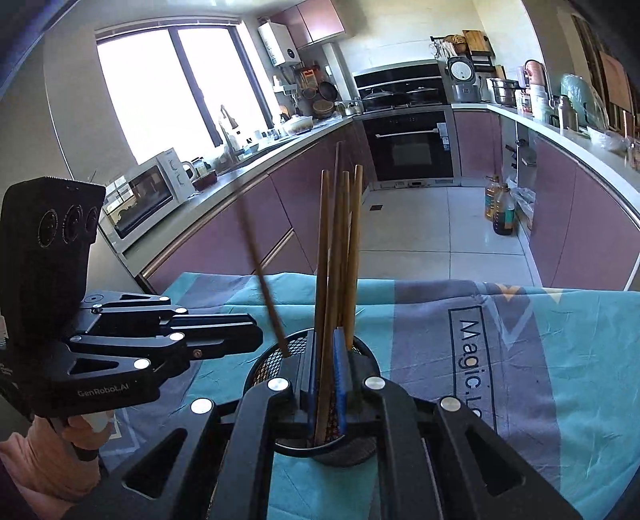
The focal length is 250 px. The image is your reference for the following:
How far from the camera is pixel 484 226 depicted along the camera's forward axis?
1398 mm

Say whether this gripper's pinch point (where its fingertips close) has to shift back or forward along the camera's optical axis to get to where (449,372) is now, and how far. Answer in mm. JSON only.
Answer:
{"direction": "forward", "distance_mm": 64}

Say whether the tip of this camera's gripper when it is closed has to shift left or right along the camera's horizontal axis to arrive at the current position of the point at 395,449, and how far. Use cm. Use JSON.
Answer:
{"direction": "right", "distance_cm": 1.8}

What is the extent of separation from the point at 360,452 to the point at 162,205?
979 millimetres

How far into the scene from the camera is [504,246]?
1.21 m

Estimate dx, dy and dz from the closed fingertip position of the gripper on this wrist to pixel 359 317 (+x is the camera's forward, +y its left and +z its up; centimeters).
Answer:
(14.5, -4.3, -0.9)

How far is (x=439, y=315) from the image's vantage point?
0.24m

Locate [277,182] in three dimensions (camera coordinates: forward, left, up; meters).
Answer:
(1.089, 0.209, 0.446)

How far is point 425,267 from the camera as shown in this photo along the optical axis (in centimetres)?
131.8

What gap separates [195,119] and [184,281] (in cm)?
144.5

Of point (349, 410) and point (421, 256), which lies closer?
point (349, 410)

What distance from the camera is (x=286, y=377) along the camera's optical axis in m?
0.09

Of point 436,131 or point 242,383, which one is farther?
point 436,131

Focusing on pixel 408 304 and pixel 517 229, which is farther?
pixel 517 229

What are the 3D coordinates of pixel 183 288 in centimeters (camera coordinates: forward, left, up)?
(48.2, 30.3, -2.5)

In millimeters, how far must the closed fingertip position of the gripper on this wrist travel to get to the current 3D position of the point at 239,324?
48

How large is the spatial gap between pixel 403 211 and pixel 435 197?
355 millimetres

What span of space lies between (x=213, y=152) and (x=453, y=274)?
5.276 ft

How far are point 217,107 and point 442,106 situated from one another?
1.77 metres

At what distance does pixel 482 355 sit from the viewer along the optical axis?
0.621 feet

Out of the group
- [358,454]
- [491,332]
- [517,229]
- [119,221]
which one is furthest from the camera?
[517,229]

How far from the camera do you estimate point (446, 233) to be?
148.4 cm

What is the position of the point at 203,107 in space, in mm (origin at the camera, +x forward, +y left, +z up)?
(1288, 838, 1208)

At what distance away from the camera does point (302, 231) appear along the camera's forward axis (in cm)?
129.9

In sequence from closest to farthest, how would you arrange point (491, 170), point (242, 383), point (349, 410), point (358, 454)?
point (349, 410) < point (358, 454) < point (242, 383) < point (491, 170)

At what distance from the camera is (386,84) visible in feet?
5.65

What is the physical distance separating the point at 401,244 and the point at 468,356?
1.43m
